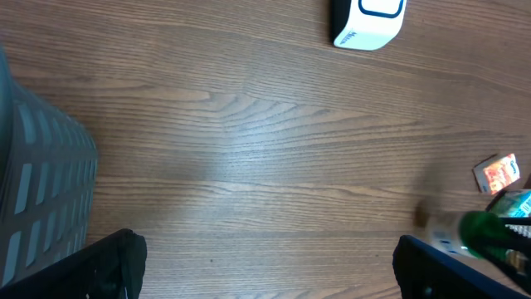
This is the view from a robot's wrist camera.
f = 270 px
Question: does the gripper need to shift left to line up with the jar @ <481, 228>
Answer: No.

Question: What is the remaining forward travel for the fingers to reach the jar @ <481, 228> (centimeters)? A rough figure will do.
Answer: It's 21 centimeters.

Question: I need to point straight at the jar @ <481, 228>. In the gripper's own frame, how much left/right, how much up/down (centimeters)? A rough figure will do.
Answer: It's 30 centimeters right and 19 centimeters down in the gripper's frame.

